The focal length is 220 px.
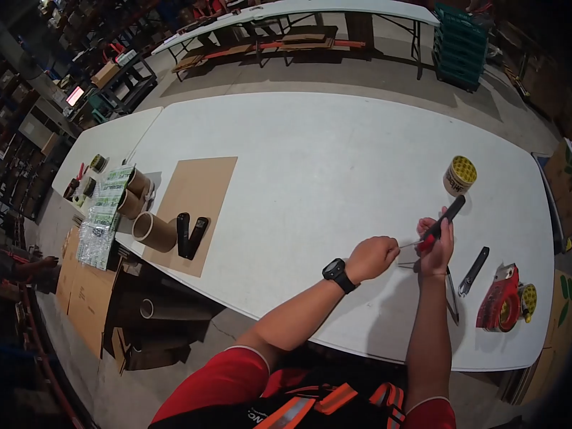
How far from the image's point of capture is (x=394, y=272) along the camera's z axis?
0.421m

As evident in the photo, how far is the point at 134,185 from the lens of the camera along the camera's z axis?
1.981 ft

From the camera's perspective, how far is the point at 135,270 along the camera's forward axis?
1.550 m

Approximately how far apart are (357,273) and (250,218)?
11.58 inches

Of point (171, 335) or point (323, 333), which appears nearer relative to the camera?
point (323, 333)

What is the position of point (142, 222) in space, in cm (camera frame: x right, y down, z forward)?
(-39.0, 2.2, 50.7)

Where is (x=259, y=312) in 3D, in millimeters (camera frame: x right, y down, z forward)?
(-54, 217, 449)

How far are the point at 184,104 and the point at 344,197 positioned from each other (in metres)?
0.875

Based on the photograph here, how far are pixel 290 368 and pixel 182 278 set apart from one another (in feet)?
1.246

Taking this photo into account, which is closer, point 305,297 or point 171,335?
point 305,297

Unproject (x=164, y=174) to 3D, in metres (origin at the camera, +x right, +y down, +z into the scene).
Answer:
(-0.451, -0.153, 0.719)

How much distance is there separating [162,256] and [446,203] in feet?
2.630

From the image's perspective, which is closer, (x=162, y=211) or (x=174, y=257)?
(x=174, y=257)

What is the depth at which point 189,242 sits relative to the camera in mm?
551

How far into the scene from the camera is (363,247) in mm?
400

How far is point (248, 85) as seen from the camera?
7.424ft

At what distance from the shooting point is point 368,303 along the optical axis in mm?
406

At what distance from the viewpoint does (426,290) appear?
1.162 ft

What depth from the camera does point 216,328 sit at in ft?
3.867

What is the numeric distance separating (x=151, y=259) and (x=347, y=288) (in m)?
0.558

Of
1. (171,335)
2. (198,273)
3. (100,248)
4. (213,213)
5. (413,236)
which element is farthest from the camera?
(171,335)

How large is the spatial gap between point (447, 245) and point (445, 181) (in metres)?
0.208

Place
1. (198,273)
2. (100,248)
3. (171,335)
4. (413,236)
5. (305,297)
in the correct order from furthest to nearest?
1. (171,335)
2. (100,248)
3. (198,273)
4. (413,236)
5. (305,297)
